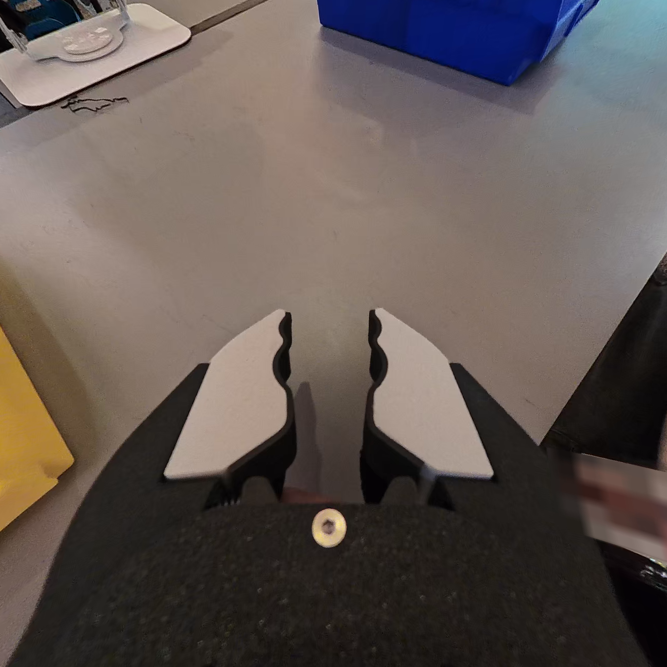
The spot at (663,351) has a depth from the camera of 6.9 in.
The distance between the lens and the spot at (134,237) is 9.3 in.
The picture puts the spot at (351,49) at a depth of 13.5 in.
